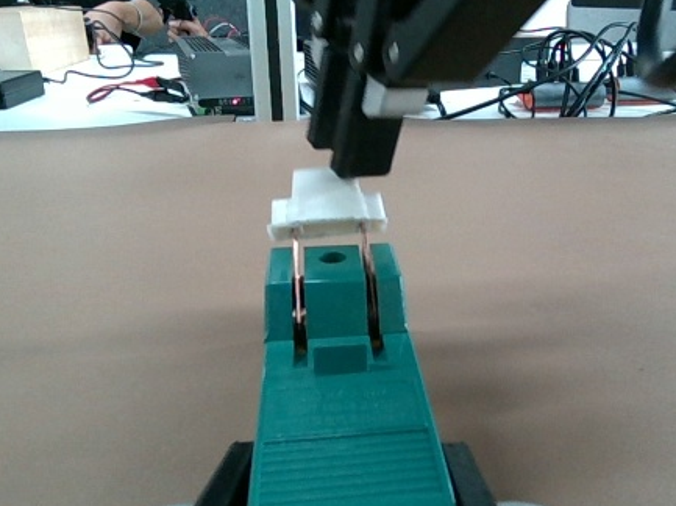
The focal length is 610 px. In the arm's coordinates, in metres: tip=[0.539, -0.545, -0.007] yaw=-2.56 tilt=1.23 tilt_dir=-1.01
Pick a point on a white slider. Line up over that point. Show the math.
White slider: at (328, 206)
Spot straight below the gripper: (352, 474)
Gap right in the image ≈ -0.010 m
Gap up in the image ≈ 0.060 m
Image right, in the arm's axes = (cos(yaw), sin(yaw)) = (cos(-2.56), sin(-2.56)) = (-0.836, -0.549)
Image up, in the arm's axes = (-sin(yaw), cos(yaw)) = (0.549, -0.836)
Move = gap right × image right + gap up × image up = -0.010 × (-0.836, -0.549) + 0.060 × (0.549, -0.836) = (0.041, -0.045) m
New position = tip + move = (0.539, -0.545) + (0.041, -0.045) = (0.580, -0.590) m
Distance to move = √(0.041² + (-0.045)²) = 0.061 m
Already lined up (within 0.02 m)? 0.061 ≥ 0.02, so no
